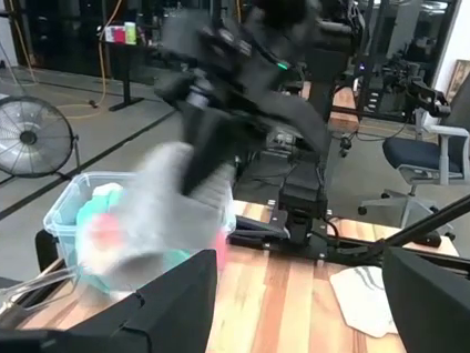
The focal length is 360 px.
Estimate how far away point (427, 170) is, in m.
2.42
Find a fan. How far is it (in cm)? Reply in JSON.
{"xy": [23, 139], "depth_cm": 230.1}
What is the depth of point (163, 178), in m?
0.29
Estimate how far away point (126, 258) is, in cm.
27.5
